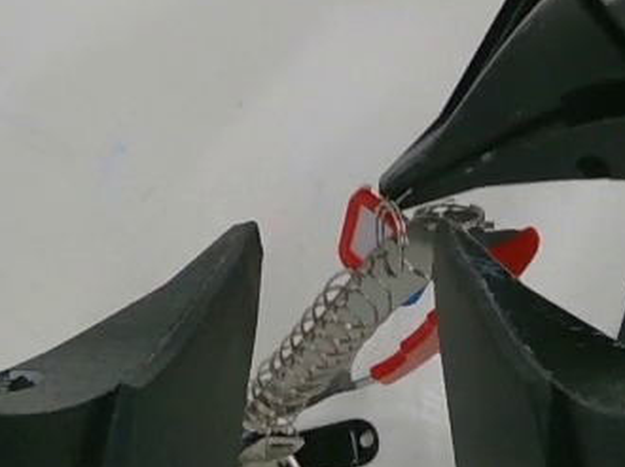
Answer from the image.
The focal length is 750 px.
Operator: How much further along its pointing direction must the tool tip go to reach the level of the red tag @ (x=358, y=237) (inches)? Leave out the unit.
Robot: 2.0
